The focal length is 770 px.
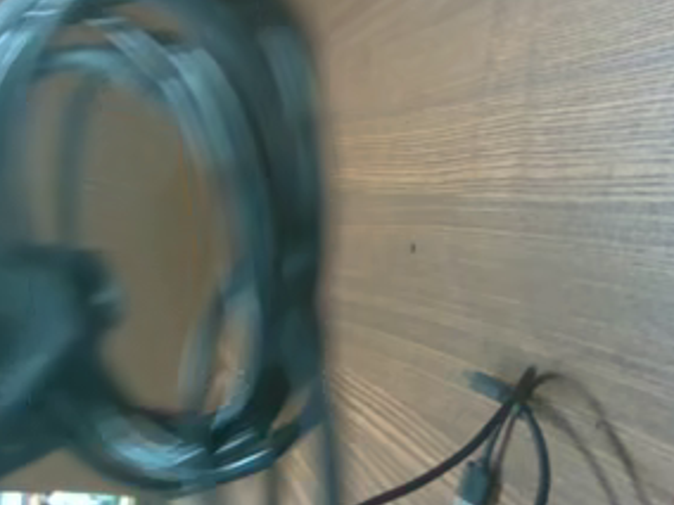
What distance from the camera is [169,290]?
0.948m

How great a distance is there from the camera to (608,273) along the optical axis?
29.0 cm

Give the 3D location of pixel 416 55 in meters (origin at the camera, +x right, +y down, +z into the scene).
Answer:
(0.048, -0.120, 0.466)

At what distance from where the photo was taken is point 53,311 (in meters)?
0.154

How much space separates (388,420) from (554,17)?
0.238 metres

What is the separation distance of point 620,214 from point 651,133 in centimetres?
3.1

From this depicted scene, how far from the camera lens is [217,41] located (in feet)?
0.497

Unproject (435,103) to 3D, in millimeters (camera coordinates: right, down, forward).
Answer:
(56, -85, 435)

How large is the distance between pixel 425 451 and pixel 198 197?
606 mm

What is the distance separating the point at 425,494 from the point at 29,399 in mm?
276

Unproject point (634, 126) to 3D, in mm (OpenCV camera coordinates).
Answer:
(111, -47, 286)

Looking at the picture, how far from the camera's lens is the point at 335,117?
0.589 meters

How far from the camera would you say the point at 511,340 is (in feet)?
1.129

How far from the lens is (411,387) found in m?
0.424

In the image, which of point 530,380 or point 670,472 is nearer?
point 670,472

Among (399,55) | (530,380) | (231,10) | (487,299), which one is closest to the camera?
(231,10)

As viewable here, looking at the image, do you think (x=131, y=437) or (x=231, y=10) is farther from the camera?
(x=131, y=437)

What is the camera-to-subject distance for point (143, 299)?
942 mm

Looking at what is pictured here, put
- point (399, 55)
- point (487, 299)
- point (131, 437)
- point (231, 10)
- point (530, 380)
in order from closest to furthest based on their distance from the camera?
1. point (231, 10)
2. point (131, 437)
3. point (530, 380)
4. point (487, 299)
5. point (399, 55)

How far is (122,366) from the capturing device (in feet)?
3.101

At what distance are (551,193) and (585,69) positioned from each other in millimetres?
53

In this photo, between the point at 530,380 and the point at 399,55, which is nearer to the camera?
the point at 530,380

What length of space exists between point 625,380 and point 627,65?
0.118m
